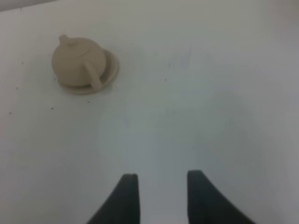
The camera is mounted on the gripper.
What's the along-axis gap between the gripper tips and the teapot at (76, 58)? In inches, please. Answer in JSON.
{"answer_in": 13.7}

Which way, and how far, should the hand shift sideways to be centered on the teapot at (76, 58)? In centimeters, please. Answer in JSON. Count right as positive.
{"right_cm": -10.9}

